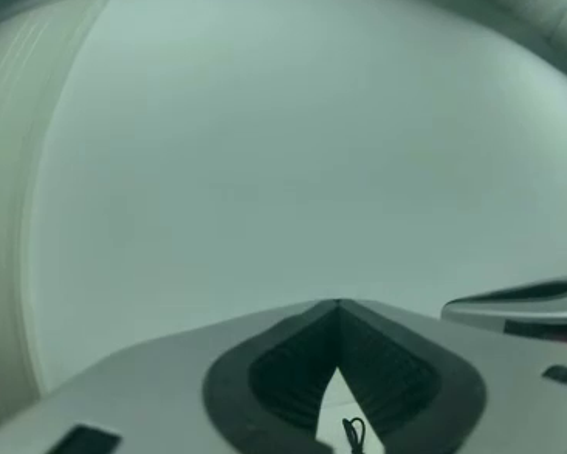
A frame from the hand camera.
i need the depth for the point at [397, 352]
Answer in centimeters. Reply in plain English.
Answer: From the lens, the point at [397, 352] is about 6.9 cm away.
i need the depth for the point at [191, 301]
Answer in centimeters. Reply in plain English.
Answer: From the lens, the point at [191, 301] is about 42.4 cm away.
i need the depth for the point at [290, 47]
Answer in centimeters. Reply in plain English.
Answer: From the lens, the point at [290, 47] is about 51.2 cm away.
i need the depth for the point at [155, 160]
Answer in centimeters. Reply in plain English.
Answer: From the lens, the point at [155, 160] is about 44.3 cm away.
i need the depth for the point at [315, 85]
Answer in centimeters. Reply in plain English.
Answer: From the lens, the point at [315, 85] is about 50.6 cm away.
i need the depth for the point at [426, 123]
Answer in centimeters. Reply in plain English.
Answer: From the lens, the point at [426, 123] is about 53.8 cm away.
